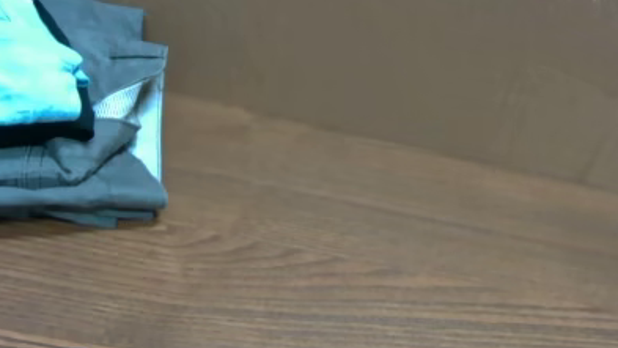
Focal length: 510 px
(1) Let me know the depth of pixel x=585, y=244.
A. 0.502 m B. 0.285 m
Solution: A.
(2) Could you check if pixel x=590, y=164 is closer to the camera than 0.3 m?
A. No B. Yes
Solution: A.
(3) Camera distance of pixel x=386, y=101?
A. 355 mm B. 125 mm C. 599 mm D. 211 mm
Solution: C.
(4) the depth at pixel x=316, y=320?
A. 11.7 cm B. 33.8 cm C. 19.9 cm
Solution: B.
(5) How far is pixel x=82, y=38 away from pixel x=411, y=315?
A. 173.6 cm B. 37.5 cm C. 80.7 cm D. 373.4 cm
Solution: B.
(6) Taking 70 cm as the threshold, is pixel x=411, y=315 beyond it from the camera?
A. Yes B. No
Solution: B.
